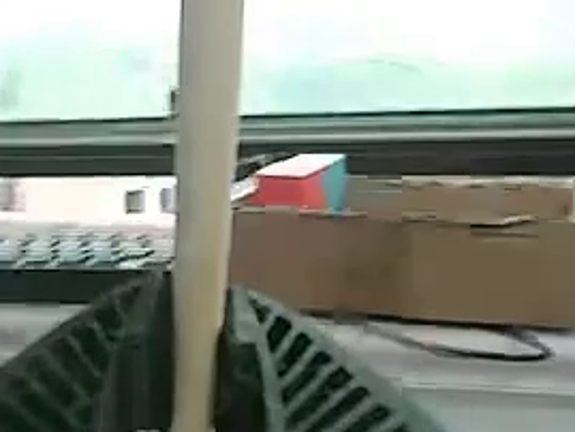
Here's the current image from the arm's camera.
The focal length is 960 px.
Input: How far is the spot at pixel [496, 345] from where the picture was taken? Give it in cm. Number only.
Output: 44.6
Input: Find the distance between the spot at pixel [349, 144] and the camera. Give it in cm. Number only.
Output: 82.7
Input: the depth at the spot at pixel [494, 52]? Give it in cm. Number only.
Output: 80.4
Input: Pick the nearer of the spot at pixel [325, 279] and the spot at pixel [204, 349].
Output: spot at pixel [204, 349]
